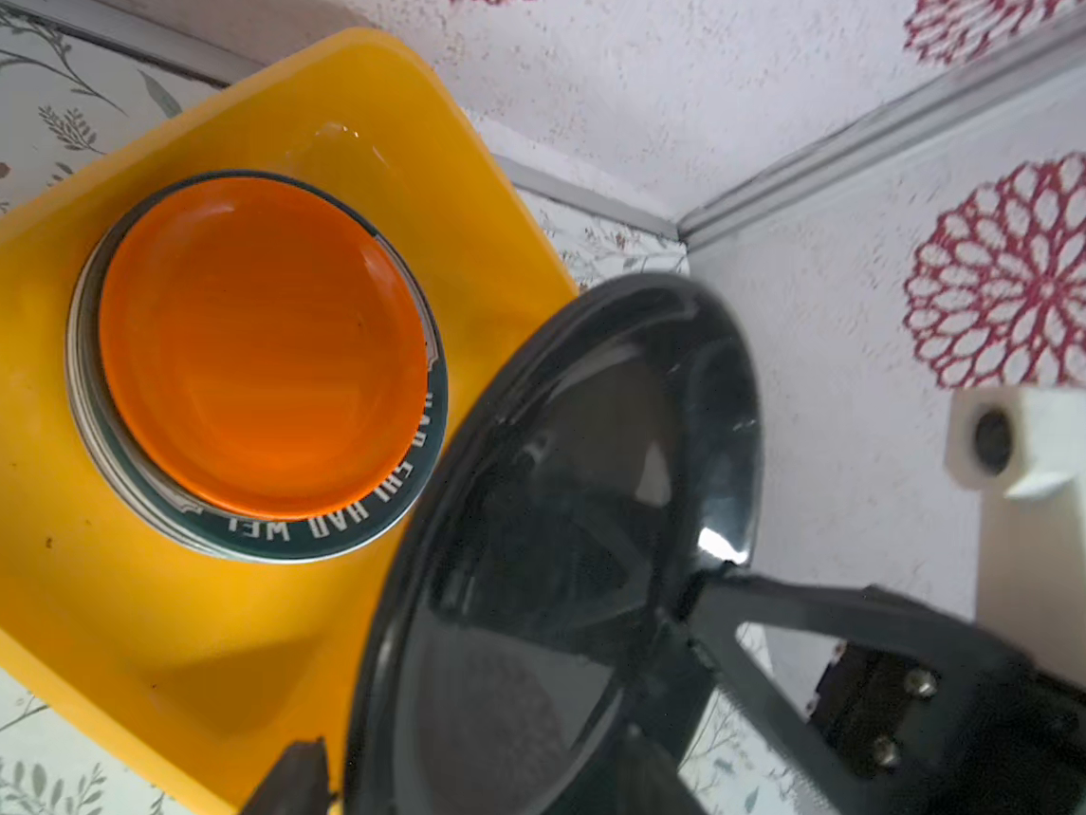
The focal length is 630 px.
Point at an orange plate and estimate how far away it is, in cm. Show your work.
Location: (262, 328)
Edge pixels: (153, 458), (373, 237)
Apparent size = √((373 − 153)² + (458 − 237)²) = 312 px
Real size ≈ 14.9 cm
Depth = focal length × real size / apparent size = 630 × 14.9 / 312 = 30.1 cm
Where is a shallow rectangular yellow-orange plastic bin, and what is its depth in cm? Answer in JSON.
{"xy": [198, 657], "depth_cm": 30.4}
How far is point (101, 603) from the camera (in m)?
0.282
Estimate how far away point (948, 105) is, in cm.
57.5
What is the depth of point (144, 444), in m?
0.252
